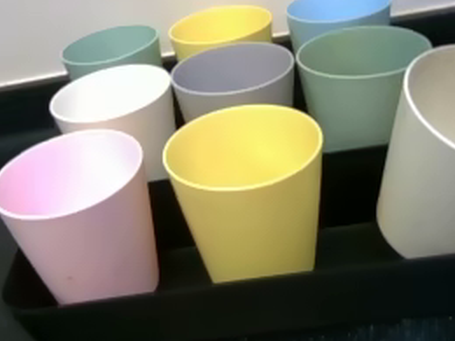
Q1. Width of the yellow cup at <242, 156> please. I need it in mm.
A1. 63 mm

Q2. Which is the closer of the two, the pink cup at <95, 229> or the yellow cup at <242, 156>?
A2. the pink cup

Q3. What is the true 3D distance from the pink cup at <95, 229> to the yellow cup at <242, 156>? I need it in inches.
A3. 3.5 in

